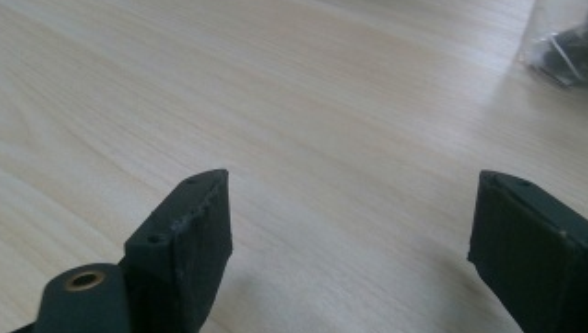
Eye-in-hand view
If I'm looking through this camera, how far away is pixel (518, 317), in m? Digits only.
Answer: 0.075
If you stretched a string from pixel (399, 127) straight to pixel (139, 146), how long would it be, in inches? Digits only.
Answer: 3.6
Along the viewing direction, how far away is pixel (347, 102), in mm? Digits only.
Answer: 153
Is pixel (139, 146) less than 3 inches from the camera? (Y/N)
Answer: N
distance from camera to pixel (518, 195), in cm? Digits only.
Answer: 7.7
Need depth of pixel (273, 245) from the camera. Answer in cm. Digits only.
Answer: 11.7
